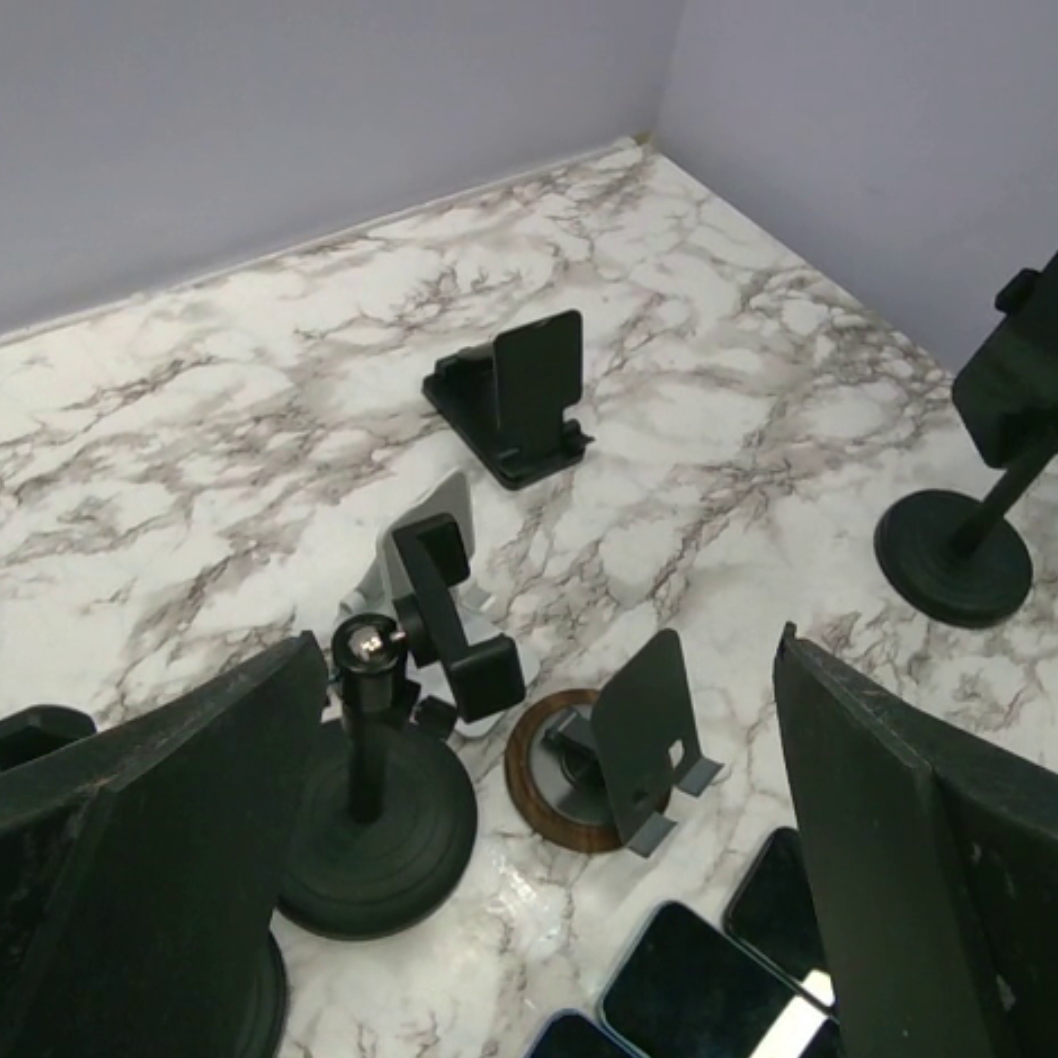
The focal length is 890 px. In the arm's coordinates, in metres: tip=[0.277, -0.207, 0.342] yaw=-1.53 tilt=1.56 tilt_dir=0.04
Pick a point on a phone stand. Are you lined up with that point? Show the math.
Phone stand: pixel (631, 759)
Where the gripper would land if it went straight down: (432, 1042)
Error right in the picture ~ 0.078 m
Error up in the picture ~ 0.110 m
Picture right, in the arm's axes = (cos(yaw), sin(yaw)) = (cos(-1.53), sin(-1.53)) = (0.041, -0.999)
Picture up, in the arm's axes = (-sin(yaw), cos(yaw)) = (0.999, 0.041)
Move = error right * picture right + error up * picture up = 0.078 * (0.041, -0.999) + 0.110 * (0.999, 0.041) = (0.113, -0.073) m
Target = tip + move = (0.277, -0.207) + (0.113, -0.073) = (0.390, -0.280) m
Distance to move = sqrt(0.113**2 + (-0.073)**2) = 0.135 m
Lined up (within 0.02 m)? 0.135 >= 0.02, so no
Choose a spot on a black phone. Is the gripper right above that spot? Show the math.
Black phone: pixel (770, 921)
Where the gripper would land if it went straight down: (432, 1042)
Error right in the picture ~ 0.165 m
Error up in the picture ~ 0.059 m
Picture right, in the arm's axes = (cos(yaw), sin(yaw)) = (cos(-1.53), sin(-1.53)) = (0.041, -0.999)
Picture up, in the arm's axes = (-sin(yaw), cos(yaw)) = (0.999, 0.041)
Move = error right * picture right + error up * picture up = 0.165 * (0.041, -0.999) + 0.059 * (0.999, 0.041) = (0.066, -0.162) m
Target = tip + move = (0.277, -0.207) + (0.066, -0.162) = (0.343, -0.369) m
Distance to move = sqrt(0.066**2 + (-0.162)**2) = 0.175 m
Lined up (within 0.02 m)? 0.175 >= 0.02, so no
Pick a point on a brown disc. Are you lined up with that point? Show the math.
Brown disc: pixel (561, 831)
Where the gripper would land if it went straight down: (432, 1042)
Error right in the picture ~ 0.055 m
Error up in the picture ~ 0.099 m
Picture right, in the arm's axes = (cos(yaw), sin(yaw)) = (cos(-1.53), sin(-1.53)) = (0.041, -0.999)
Picture up, in the arm's axes = (-sin(yaw), cos(yaw)) = (0.999, 0.041)
Move = error right * picture right + error up * picture up = 0.055 * (0.041, -0.999) + 0.099 * (0.999, 0.041) = (0.101, -0.051) m
Target = tip + move = (0.277, -0.207) + (0.101, -0.051) = (0.378, -0.258) m
Distance to move = sqrt(0.101**2 + (-0.051)**2) = 0.113 m
Lined up (within 0.02 m)? 0.113 >= 0.02, so no
